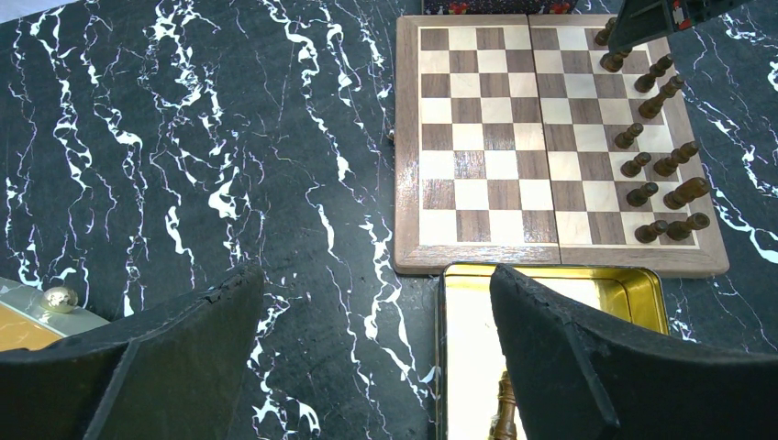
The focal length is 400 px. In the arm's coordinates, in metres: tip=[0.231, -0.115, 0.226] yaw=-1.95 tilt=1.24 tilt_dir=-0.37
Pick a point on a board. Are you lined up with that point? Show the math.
Board: pixel (514, 109)
Spot straight below the gripper: (384, 329)
Error right in the picture ~ 0.129 m
Error up in the picture ~ 0.209 m
Picture right, in the arm's axes = (cos(yaw), sin(yaw)) = (cos(-1.95), sin(-1.95)) = (-0.370, -0.929)
Picture up, in the arm's axes = (-sin(yaw), cos(yaw)) = (0.929, -0.370)
Move = error right * picture right + error up * picture up = 0.129 * (-0.370, -0.929) + 0.209 * (0.929, -0.370) = (0.146, -0.197) m
Target = tip + move = (0.231, -0.115) + (0.146, -0.197) = (0.377, -0.312) m
Length of the move = sqrt(0.146**2 + (-0.197)**2) = 0.245 m
Lined up (within 0.02 m)? 0.245 >= 0.02, so no
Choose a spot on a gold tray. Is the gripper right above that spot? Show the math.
Gold tray: pixel (619, 291)
Spot straight below the gripper: (384, 329)
Error right in the picture ~ 0.205 m
Error up in the picture ~ 0.030 m
Picture right, in the arm's axes = (cos(yaw), sin(yaw)) = (cos(-1.95), sin(-1.95)) = (-0.370, -0.929)
Picture up, in the arm's axes = (-sin(yaw), cos(yaw)) = (0.929, -0.370)
Move = error right * picture right + error up * picture up = 0.205 * (-0.370, -0.929) + 0.030 * (0.929, -0.370) = (-0.048, -0.202) m
Target = tip + move = (0.231, -0.115) + (-0.048, -0.202) = (0.183, -0.317) m
Length of the move = sqrt((-0.048)**2 + (-0.202)**2) = 0.208 m
Lined up (within 0.02 m)? 0.208 >= 0.02, so no
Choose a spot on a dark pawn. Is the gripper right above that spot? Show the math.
Dark pawn: pixel (698, 222)
Spot straight below the gripper: (384, 329)
Error right in the picture ~ 0.256 m
Error up in the picture ~ 0.077 m
Picture right, in the arm's axes = (cos(yaw), sin(yaw)) = (cos(-1.95), sin(-1.95)) = (-0.370, -0.929)
Picture up, in the arm's axes = (-sin(yaw), cos(yaw)) = (0.929, -0.370)
Move = error right * picture right + error up * picture up = 0.256 * (-0.370, -0.929) + 0.077 * (0.929, -0.370) = (-0.023, -0.266) m
Target = tip + move = (0.231, -0.115) + (-0.023, -0.266) = (0.208, -0.381) m
Length of the move = sqrt((-0.023)**2 + (-0.266)**2) = 0.267 m
Lined up (within 0.02 m)? 0.267 >= 0.02, so no
